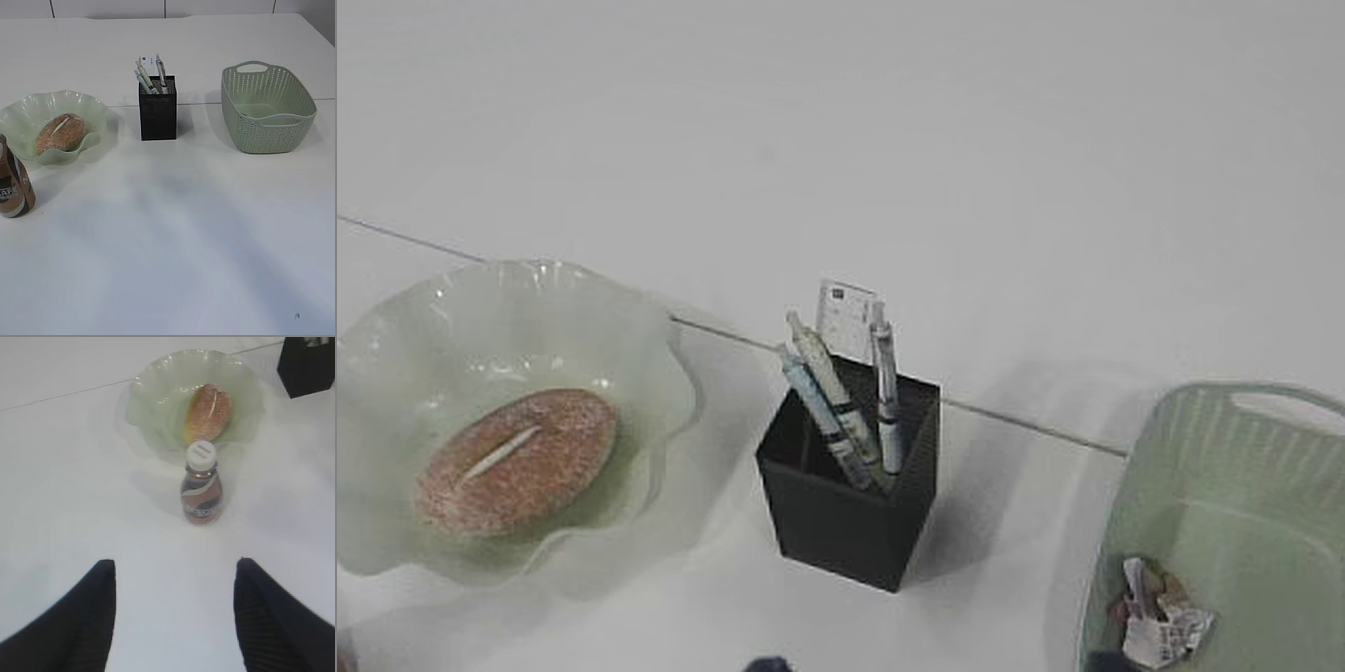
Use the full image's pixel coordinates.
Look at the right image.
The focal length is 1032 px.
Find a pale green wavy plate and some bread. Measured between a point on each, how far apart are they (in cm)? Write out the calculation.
Pale green wavy plate: pixel (391, 360), depth ≈ 61.8 cm
Bread: pixel (517, 461), depth ≈ 55.9 cm
Difference across the image ≈ 11.5 cm
Depth difference = 61.8 − 55.9 = 5.9 cm
Total distance = √(difference across the image² + depth difference²) = √(11.5² + 5.9²) = 12.9 cm
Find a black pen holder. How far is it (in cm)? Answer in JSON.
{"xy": [847, 491], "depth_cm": 49.6}
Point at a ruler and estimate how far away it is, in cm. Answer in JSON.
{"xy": [843, 321], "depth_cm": 52.3}
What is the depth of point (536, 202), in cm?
73.8
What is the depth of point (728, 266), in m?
0.708
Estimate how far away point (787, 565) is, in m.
0.591
